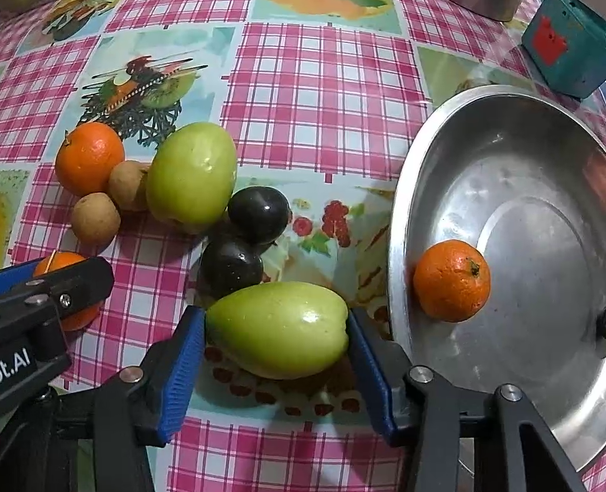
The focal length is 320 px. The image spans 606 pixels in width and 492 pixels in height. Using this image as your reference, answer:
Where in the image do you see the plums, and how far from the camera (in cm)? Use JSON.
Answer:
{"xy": [232, 264], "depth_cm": 12.7}

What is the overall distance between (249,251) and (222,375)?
0.06m

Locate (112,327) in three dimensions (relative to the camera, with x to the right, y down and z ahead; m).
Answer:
(-0.090, 0.041, 0.131)

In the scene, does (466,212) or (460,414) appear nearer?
(460,414)

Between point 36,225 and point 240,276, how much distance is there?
13.3cm

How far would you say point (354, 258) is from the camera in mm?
149

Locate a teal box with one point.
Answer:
(572, 39)

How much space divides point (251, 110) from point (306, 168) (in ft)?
0.16

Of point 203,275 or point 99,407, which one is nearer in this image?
point 99,407

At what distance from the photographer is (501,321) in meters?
0.14

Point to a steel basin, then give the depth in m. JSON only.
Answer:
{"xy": [535, 164], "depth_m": 0.170}

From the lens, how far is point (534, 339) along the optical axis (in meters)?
0.14

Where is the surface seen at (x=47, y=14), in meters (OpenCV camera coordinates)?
(-0.271, -0.252, 0.193)

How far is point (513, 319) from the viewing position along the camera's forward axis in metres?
0.15

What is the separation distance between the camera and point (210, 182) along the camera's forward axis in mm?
121

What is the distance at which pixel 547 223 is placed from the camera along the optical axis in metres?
0.16

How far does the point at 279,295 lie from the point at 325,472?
90mm

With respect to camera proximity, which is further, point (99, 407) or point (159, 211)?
point (159, 211)

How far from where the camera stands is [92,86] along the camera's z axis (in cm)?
16.8

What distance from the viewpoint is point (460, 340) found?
0.14 m
